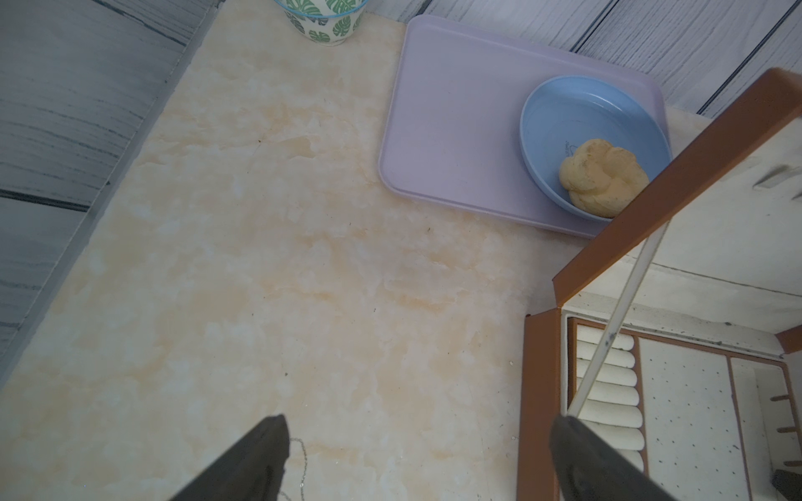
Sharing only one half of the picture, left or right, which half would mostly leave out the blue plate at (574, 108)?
left
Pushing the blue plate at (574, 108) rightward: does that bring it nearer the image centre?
no
